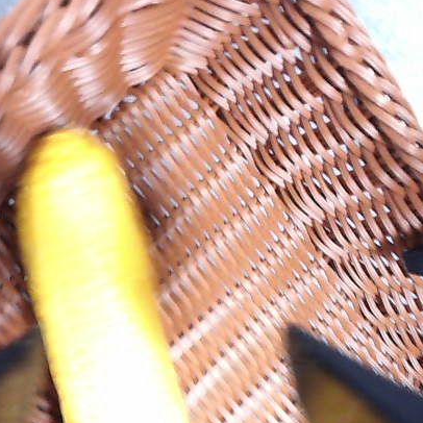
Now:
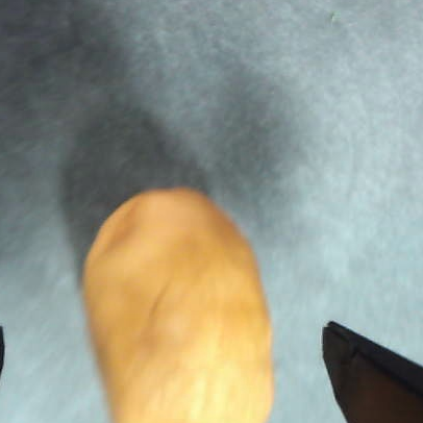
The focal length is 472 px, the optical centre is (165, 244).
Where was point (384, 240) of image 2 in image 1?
out of view
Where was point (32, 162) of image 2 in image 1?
out of view
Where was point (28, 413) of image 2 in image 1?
out of view
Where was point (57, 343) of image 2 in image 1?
out of view
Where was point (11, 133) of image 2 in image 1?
out of view
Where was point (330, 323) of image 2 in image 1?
on the gripper
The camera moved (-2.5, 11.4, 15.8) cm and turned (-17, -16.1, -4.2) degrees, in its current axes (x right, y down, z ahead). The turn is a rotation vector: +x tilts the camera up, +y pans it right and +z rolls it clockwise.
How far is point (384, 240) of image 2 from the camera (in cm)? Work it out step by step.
Match in image 1: out of view, so can't triangulate
Depth: about 19.7 cm
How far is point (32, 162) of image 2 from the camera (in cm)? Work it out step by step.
Match in image 1: out of view, so can't triangulate
Depth: about 17.1 cm
